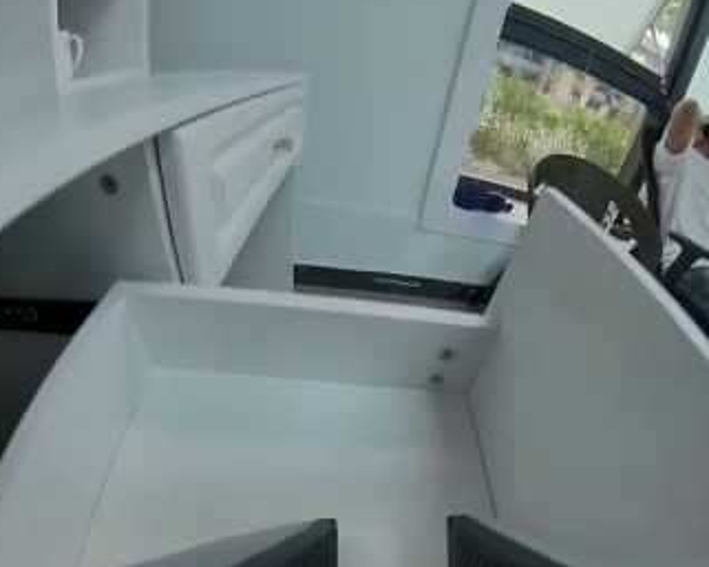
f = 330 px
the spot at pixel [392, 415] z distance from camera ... 26cm
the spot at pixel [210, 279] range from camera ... 28cm
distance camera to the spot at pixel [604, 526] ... 10cm
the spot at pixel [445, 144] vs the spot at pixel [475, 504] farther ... the spot at pixel [445, 144]
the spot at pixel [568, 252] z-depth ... 17cm
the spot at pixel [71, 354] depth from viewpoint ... 18cm
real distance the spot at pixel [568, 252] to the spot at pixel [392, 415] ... 18cm
